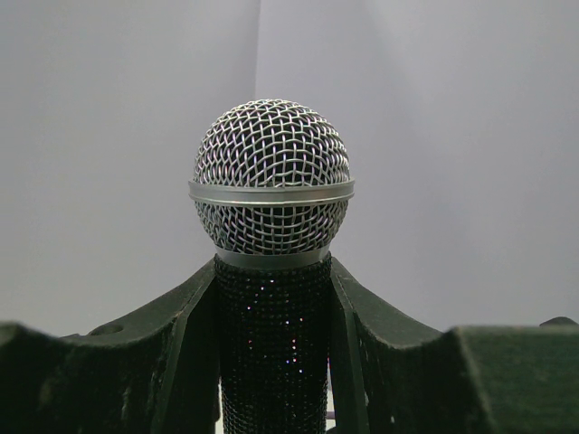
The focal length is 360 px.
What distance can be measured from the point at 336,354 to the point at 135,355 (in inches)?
2.58

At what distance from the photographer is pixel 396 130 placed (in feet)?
2.208

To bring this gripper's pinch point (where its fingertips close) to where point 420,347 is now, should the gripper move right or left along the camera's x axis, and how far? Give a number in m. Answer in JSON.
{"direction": "right", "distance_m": 0.022}

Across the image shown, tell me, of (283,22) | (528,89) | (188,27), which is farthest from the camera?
(283,22)

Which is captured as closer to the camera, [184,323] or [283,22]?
[184,323]

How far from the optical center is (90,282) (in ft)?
1.862

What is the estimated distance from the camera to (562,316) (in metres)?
0.584

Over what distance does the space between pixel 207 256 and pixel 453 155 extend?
1.780 ft

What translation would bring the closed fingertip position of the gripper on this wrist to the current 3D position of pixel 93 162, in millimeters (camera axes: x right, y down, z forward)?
(-296, -109, 386)

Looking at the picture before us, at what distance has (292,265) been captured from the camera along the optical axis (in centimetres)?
10.6

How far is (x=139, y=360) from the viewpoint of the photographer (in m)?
0.062

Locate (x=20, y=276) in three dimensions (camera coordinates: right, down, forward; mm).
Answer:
(-373, 76, 481)

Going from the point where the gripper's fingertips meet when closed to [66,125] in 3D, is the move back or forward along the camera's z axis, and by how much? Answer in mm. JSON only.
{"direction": "forward", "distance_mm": 343}

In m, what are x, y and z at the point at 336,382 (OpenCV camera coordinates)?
(0.014, 0.051, 0.111)

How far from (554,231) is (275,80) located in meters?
0.607

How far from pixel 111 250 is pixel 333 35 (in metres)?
0.582

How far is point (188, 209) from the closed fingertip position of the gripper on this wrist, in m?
0.604

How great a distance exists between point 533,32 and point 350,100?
0.310 m

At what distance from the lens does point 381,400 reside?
0.200 ft

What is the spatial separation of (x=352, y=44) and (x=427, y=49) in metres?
0.144

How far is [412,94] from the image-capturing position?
2.130ft

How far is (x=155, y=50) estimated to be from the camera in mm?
583

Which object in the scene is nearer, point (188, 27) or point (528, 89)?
point (528, 89)

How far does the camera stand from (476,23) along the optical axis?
1.913 ft

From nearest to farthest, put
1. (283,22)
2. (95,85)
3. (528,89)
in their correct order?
1. (95,85)
2. (528,89)
3. (283,22)

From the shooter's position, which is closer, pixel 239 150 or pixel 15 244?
pixel 239 150

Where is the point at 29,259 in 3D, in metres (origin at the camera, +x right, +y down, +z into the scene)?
(-0.364, 0.054, 0.486)
